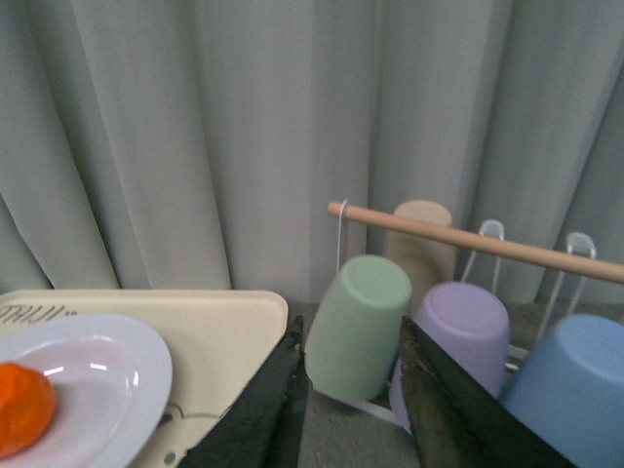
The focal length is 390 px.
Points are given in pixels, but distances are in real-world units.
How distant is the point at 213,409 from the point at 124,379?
104 mm

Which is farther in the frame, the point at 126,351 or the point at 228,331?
the point at 228,331

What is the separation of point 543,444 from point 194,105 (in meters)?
0.380

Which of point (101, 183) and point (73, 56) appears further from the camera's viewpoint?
point (101, 183)

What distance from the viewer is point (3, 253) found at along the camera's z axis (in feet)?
1.524

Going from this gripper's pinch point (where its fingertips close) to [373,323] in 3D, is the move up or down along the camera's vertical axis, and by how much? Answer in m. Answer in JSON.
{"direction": "down", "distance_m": 0.035}

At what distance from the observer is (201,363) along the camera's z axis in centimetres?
41.2

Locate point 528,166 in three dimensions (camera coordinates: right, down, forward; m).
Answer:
(0.237, -0.079, 0.422)

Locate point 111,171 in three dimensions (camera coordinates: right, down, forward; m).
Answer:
(-0.220, -0.074, 0.422)

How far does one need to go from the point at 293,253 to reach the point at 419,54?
0.246 m

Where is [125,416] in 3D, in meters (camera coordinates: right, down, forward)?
(-0.173, 0.165, 0.355)

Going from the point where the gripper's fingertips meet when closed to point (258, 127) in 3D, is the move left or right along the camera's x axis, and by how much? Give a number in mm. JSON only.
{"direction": "left", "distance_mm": 60}

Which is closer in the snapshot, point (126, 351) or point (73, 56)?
point (73, 56)

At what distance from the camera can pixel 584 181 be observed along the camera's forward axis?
1.500 feet

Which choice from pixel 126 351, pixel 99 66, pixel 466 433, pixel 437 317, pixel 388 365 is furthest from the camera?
pixel 126 351

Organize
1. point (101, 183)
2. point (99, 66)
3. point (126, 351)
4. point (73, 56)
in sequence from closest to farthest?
point (99, 66) < point (73, 56) < point (126, 351) < point (101, 183)

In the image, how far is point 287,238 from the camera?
1.461 feet

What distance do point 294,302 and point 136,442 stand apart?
9.25 inches

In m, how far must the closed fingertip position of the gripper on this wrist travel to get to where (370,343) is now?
0.183

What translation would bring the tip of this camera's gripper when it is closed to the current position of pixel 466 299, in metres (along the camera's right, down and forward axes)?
(0.092, 0.017, 0.151)

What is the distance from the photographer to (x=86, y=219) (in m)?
0.445

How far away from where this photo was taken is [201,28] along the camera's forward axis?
0.346 m

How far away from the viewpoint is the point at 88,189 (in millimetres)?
443

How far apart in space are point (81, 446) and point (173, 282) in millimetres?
200

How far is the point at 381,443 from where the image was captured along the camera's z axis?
13.23 inches

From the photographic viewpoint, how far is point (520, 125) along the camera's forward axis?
41.1 centimetres

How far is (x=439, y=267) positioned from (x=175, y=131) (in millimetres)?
276
